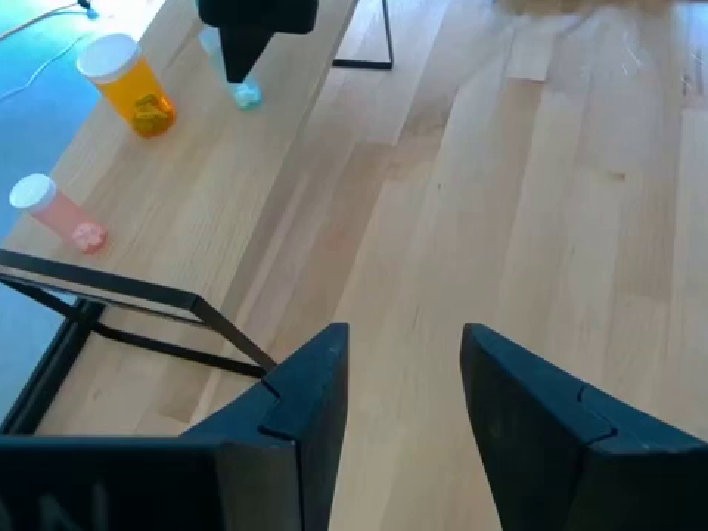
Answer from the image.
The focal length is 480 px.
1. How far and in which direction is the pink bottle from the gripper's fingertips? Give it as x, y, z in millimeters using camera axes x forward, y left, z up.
181, 209, 63
